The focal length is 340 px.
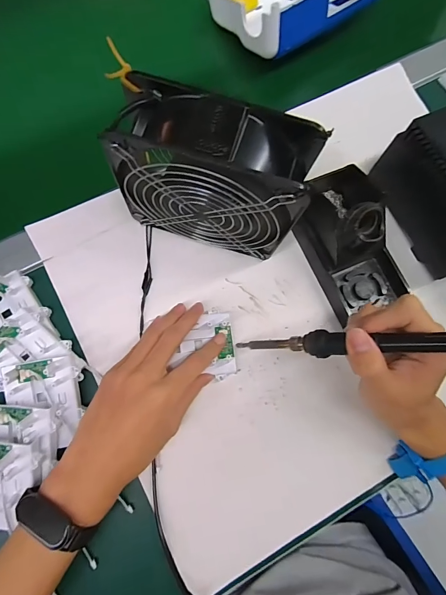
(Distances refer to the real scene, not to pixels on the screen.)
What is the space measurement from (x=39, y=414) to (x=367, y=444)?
29.8 cm

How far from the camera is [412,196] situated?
351 mm

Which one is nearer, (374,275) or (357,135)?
(374,275)

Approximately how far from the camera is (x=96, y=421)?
26.5 cm

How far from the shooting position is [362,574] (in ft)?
1.331

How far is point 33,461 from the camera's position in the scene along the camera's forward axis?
263 mm

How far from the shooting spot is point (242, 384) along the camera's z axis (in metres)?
0.334

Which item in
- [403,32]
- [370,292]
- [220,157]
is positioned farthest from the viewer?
[403,32]

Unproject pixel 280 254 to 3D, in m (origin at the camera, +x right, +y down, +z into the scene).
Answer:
(0.061, -0.046, 0.366)

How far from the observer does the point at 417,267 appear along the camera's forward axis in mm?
379

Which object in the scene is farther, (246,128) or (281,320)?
(281,320)

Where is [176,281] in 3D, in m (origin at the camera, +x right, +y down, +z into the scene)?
(-0.050, -0.017, 0.357)

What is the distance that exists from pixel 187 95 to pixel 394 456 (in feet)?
1.159

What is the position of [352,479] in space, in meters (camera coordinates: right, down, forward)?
(0.118, 0.166, 0.317)

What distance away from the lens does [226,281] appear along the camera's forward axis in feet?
1.178

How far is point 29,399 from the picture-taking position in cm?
29.0

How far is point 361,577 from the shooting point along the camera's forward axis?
0.401 meters

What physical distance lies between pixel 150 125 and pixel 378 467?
1.154 feet

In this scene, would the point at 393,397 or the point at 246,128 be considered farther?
the point at 393,397

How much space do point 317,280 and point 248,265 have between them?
75 mm

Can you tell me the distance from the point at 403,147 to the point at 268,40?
18.9 cm

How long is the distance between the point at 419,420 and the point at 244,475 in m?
0.156

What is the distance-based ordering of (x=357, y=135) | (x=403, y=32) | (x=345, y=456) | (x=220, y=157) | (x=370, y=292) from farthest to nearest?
(x=403, y=32)
(x=357, y=135)
(x=370, y=292)
(x=345, y=456)
(x=220, y=157)
